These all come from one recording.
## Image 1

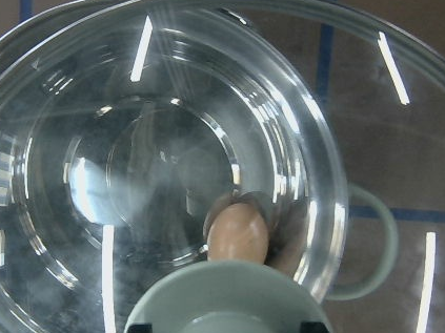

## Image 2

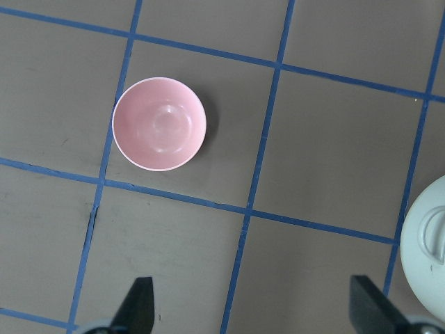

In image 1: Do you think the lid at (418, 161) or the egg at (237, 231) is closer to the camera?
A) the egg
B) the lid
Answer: A
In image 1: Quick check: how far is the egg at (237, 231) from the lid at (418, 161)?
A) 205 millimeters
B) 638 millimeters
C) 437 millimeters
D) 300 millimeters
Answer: A
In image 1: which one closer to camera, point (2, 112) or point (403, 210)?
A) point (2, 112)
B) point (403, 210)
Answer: A
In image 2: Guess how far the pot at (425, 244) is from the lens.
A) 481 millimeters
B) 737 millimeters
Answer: A
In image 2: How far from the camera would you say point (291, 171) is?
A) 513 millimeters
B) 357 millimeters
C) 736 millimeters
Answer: A
